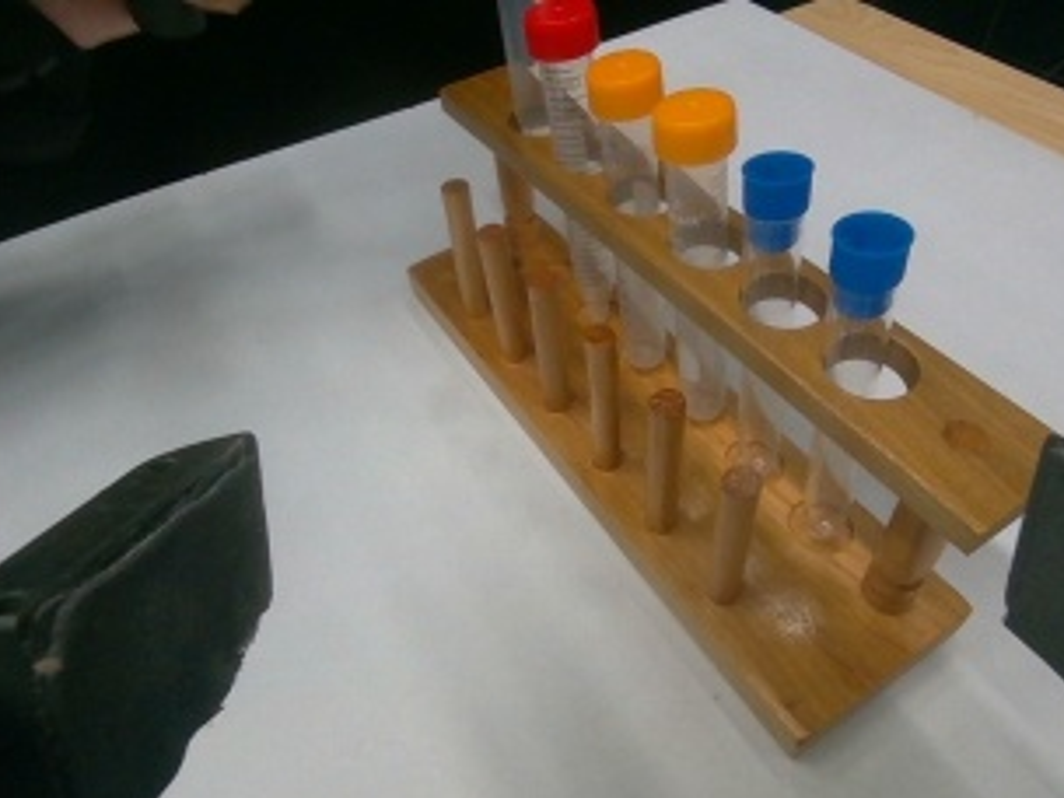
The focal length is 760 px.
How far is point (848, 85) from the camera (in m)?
0.437
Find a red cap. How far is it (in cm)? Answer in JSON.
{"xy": [572, 36], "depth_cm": 21.2}
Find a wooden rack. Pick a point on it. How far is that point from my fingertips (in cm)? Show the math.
Where the fingertips would meet: at (618, 463), depth ≈ 11.2 cm
Wooden rack: at (841, 614), depth ≈ 21.6 cm
Ahead = object depth − fingertip depth = 21.6 − 11.2 = 10.4 cm
Right of the fingertips ≈ 7.2 cm
Down from the fingertips ≈ 4.9 cm
Straight-line distance = √(ahead² + right² + down²) = √(10.4² + 7.2² + 4.9²) = 13.6 cm
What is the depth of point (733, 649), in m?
0.211
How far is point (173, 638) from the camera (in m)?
0.071
